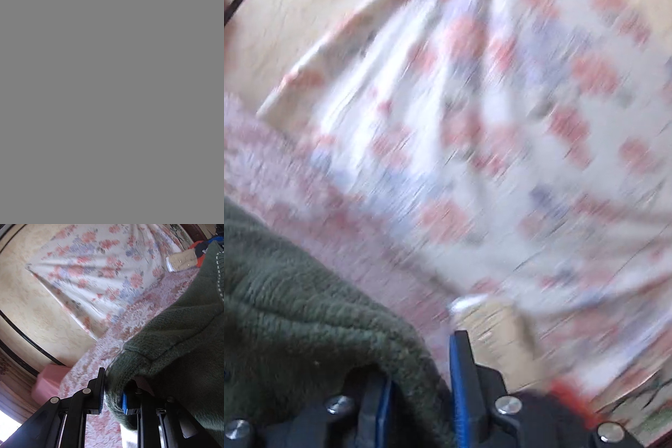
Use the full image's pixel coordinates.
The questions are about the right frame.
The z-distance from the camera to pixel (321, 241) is forty-one centimetres.
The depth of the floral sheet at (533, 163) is seventy-six centimetres.
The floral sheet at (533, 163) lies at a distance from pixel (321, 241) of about fifty-three centimetres.
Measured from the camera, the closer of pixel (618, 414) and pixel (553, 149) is pixel (553, 149).
